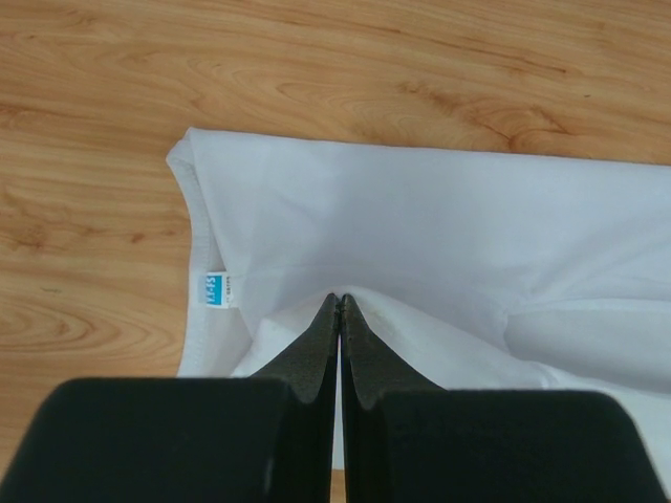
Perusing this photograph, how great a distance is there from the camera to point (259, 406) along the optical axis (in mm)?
32

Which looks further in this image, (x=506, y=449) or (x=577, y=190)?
(x=577, y=190)

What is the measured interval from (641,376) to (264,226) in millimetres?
292

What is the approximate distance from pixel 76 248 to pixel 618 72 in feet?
1.319

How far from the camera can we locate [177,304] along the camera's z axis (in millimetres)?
275

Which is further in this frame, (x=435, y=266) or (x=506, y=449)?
(x=435, y=266)

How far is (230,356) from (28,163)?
0.608 feet

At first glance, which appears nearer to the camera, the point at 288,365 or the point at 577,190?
the point at 288,365

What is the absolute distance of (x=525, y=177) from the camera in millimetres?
290

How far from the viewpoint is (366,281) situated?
28.3 centimetres

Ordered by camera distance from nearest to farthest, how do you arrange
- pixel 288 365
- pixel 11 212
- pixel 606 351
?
1. pixel 288 365
2. pixel 11 212
3. pixel 606 351

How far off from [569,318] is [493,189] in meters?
0.108

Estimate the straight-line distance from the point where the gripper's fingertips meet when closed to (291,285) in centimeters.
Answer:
13.5

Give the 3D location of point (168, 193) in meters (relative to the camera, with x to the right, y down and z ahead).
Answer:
(-0.118, -0.041, 0.275)

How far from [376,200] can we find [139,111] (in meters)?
0.171

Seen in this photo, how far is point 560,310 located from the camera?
290 millimetres

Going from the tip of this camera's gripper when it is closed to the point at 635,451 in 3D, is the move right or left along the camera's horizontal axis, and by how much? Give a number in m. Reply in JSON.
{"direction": "right", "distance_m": 0.023}

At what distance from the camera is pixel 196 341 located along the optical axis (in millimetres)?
276

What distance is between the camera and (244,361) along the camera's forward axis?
0.904ft

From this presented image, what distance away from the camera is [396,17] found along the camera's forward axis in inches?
11.22

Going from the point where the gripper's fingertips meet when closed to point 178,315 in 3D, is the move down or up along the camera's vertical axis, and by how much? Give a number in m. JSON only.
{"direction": "down", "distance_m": 0.021}

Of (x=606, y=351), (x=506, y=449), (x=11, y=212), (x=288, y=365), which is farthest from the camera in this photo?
(x=606, y=351)

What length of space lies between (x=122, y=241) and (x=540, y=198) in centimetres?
29.2

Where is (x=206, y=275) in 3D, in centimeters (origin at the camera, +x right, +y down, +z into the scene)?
(-9.2, 1.4, 27.5)

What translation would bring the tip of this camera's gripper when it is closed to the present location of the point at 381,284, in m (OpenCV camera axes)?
(0.028, 0.000, 0.134)

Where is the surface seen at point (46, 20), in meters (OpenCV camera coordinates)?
(-0.197, -0.156, 0.269)

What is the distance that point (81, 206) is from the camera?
0.271m
